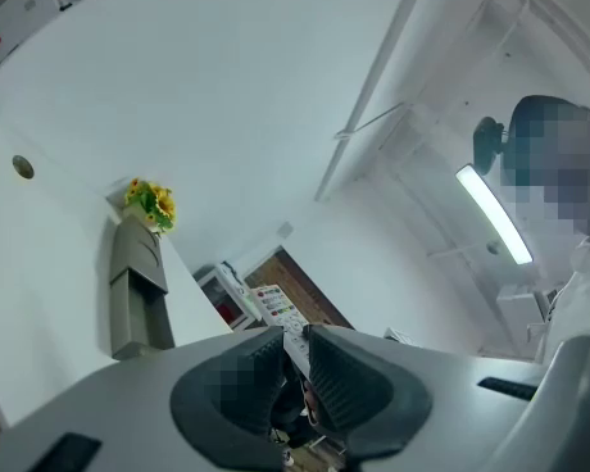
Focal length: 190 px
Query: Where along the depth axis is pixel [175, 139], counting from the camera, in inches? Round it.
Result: 21 inches.
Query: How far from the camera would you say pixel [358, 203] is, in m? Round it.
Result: 2.81 meters.
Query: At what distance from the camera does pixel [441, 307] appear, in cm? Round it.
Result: 253 centimeters.
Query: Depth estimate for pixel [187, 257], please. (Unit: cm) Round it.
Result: 127 centimeters.
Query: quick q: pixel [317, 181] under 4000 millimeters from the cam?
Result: Yes.
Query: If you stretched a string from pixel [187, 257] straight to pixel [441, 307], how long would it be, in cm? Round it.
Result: 344 centimeters.
